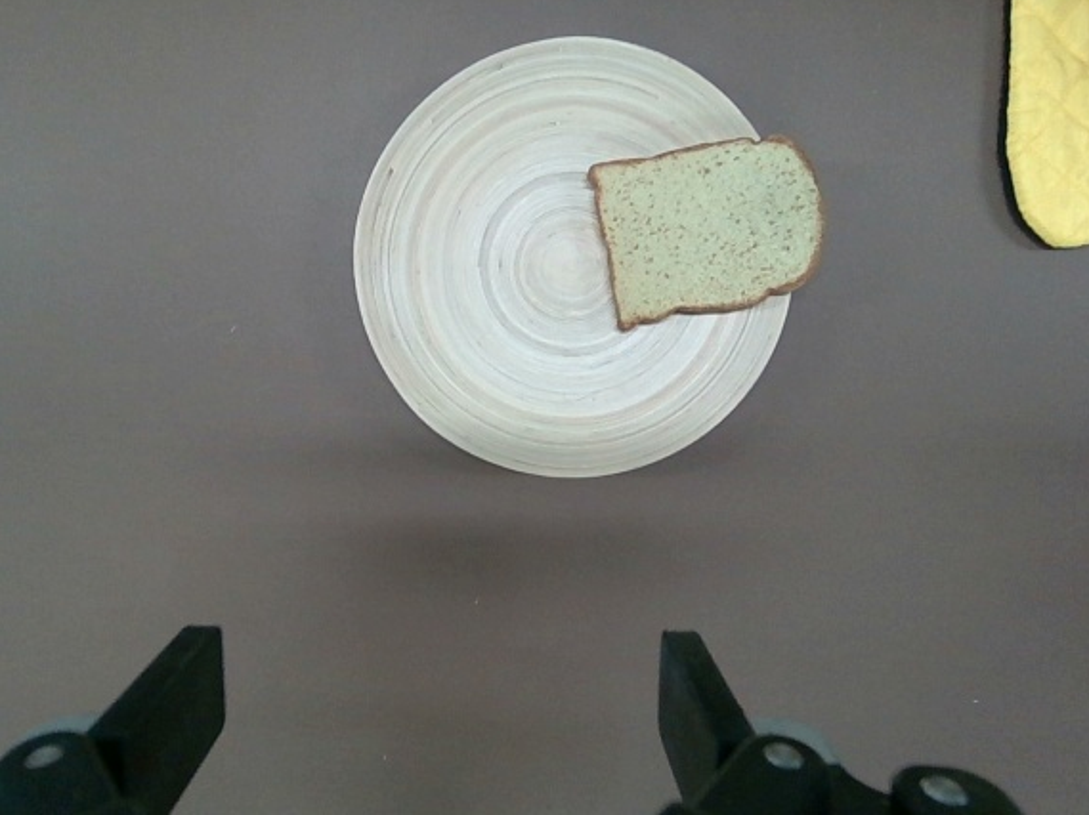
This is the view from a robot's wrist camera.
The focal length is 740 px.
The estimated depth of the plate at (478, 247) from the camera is 53.3 centimetres.
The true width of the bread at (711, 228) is 14.3 centimetres.
